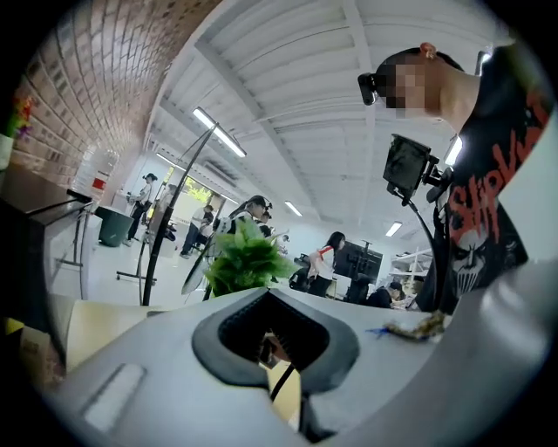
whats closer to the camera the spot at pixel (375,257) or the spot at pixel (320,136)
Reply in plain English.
In this photo, of the spot at pixel (375,257) and the spot at pixel (320,136), the one closer to the camera is the spot at pixel (320,136).

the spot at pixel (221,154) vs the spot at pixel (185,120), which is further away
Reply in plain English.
Between the spot at pixel (221,154) and the spot at pixel (185,120), the greater distance from the camera belongs to the spot at pixel (221,154).

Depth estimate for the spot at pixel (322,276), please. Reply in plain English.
The camera is separated from the spot at pixel (322,276) by 1.53 metres.

